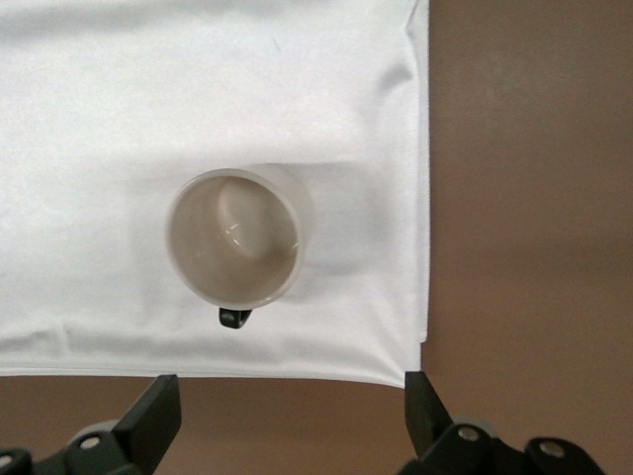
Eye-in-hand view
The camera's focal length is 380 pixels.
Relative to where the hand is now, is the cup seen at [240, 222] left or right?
My answer: left.
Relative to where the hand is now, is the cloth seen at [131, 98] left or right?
My answer: left.
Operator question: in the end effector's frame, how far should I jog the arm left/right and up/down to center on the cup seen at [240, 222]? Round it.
The gripper should go 5 cm left and 5 cm up.
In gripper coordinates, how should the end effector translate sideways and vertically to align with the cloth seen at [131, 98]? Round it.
Move 14 cm left and 16 cm up.
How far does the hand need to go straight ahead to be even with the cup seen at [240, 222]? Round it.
18 cm ahead.
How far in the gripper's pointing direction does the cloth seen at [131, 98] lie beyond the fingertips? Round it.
Approximately 18 cm.
